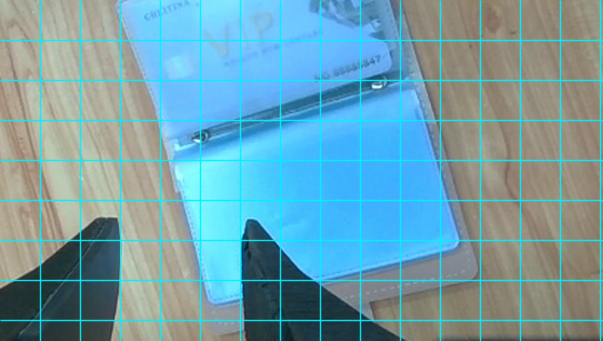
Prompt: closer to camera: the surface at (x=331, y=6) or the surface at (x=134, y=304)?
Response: The surface at (x=331, y=6).

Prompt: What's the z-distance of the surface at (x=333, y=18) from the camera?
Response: Roughly 230 millimetres.

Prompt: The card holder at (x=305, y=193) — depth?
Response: Roughly 242 millimetres.

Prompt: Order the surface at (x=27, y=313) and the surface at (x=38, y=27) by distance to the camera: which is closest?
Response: The surface at (x=27, y=313).

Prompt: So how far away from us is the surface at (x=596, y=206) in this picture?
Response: Roughly 243 millimetres.

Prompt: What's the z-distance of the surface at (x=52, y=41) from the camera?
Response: Roughly 264 millimetres.

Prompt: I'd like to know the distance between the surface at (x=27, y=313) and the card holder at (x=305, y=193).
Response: Roughly 164 millimetres.

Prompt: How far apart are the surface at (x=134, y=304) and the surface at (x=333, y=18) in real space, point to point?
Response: Roughly 143 millimetres.

